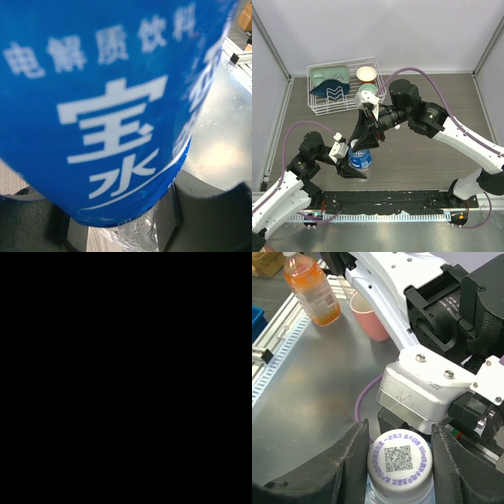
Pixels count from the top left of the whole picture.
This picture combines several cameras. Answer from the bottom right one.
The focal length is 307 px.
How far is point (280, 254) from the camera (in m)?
2.386
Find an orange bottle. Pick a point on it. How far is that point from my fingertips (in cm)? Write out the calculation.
Where the fingertips would meet: at (400, 430), depth ≈ 14.9 cm
Orange bottle: at (312, 285), depth ≈ 68.2 cm
Ahead = object depth - fingertip depth = 68.2 - 14.9 = 53.3 cm
Right of the fingertips ≈ -20.9 cm
Down from the fingertips ≈ -26.1 cm
Total distance = √(ahead² + right² + down²) = √(53.3² + (-20.9)² + (-26.1)²) = 62.9 cm
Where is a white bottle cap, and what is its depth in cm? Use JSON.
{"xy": [400, 456], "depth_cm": 13.0}
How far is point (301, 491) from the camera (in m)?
0.063
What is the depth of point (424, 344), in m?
0.308
